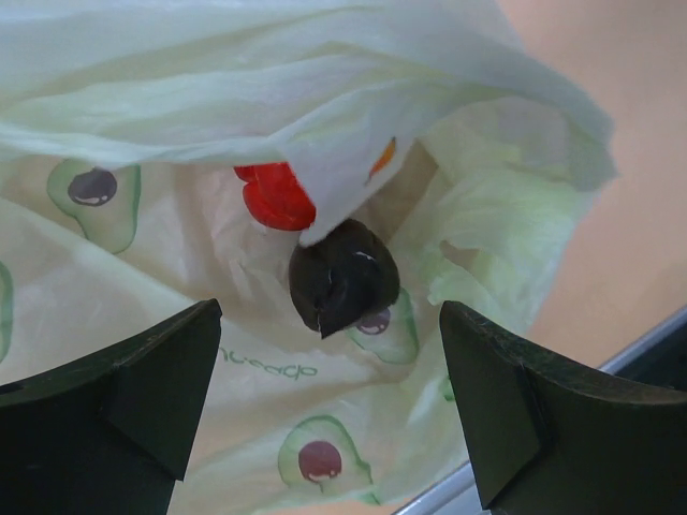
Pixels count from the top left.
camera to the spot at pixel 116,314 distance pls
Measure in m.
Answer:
I'd estimate 0.216 metres.
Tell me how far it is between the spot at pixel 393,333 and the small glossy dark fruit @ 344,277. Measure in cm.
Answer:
About 7.3 centimetres, straight-line.
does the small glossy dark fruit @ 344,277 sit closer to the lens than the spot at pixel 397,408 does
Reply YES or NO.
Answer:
YES.
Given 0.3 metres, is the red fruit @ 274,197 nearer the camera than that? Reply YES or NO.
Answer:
YES.
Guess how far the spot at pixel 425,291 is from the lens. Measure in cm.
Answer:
Depth: 22.6 centimetres.
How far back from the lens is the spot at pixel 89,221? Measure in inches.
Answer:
Its depth is about 8.0 inches.
